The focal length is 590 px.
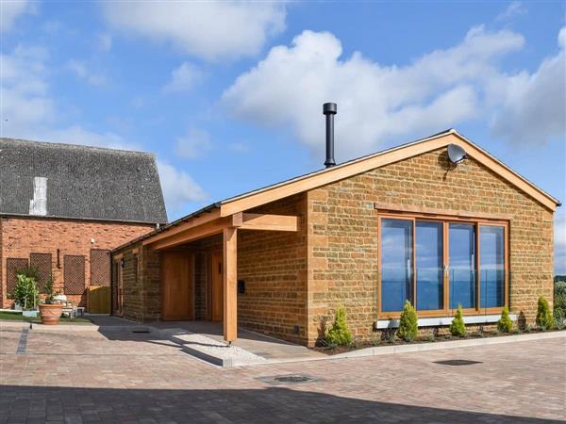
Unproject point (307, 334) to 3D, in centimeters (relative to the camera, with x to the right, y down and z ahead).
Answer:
(51, 250, 1205)

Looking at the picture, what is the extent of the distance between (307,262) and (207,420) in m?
6.01

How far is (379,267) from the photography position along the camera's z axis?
1316 cm

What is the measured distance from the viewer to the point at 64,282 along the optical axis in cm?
2834

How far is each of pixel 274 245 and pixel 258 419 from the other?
709cm

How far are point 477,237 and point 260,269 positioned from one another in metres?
5.40

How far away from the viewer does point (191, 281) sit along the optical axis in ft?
62.5

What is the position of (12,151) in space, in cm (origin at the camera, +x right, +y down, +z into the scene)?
(-1401, -315, 3081)

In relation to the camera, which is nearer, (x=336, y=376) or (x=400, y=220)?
(x=336, y=376)

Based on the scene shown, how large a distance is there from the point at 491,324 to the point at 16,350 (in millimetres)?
10937

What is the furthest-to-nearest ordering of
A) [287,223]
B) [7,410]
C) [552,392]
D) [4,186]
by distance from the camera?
1. [4,186]
2. [287,223]
3. [552,392]
4. [7,410]

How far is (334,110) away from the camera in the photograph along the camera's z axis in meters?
15.7

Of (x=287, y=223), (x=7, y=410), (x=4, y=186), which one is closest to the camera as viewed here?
(x=7, y=410)

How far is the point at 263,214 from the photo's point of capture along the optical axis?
13000 millimetres

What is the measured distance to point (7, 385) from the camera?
8203 mm

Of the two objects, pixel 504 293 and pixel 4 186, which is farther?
pixel 4 186

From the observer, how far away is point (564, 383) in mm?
8570

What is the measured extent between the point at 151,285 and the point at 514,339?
10.6 meters

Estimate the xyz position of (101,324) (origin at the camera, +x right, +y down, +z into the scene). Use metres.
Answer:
(-5.71, 3.55, 18.70)

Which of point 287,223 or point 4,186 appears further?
point 4,186

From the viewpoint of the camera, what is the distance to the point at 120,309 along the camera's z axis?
23.3m

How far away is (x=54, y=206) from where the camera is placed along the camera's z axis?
95.9ft

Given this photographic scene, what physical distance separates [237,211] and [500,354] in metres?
5.93
